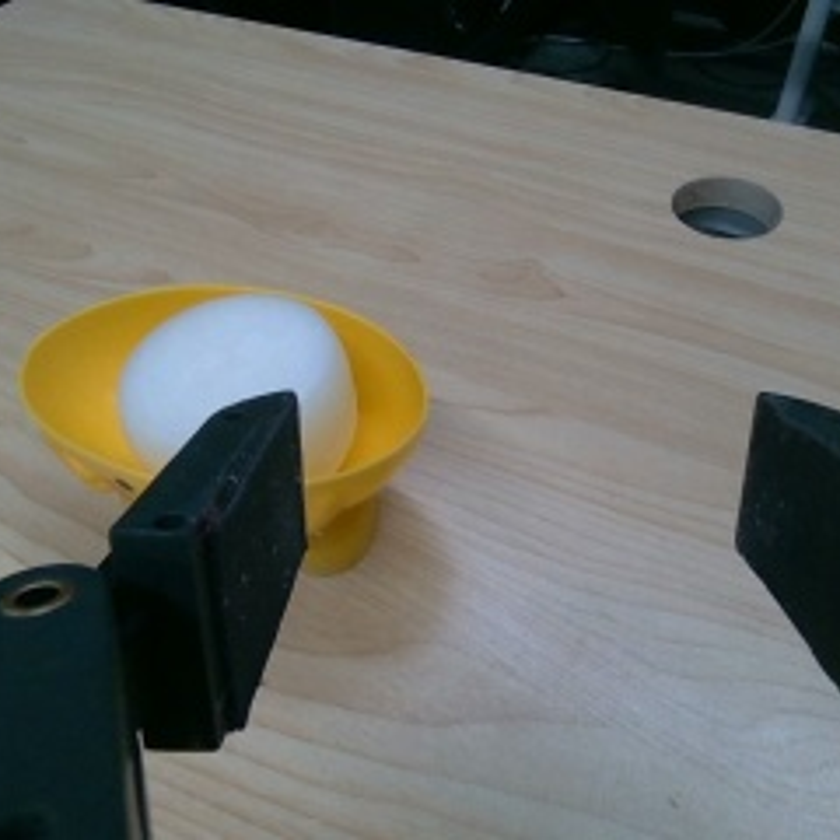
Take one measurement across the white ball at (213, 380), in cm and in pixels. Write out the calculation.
True size ≈ 6.3 cm
Edges: (124, 375), (351, 390)
Size in the image = √((351 − 124)² + (390 − 375)²) = 227 px
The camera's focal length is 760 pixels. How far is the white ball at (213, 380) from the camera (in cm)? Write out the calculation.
Distance = focal length × true size ÷ size in the image = 760 × 6.3 ÷ 227 = 21.1 cm
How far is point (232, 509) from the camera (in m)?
0.075
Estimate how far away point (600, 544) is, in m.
0.241
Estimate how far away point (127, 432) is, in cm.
20.8
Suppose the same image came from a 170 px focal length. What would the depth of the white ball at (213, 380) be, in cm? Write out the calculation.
Distance = focal length × true size ÷ size in the image = 170 × 6.3 ÷ 227 = 4.7 cm
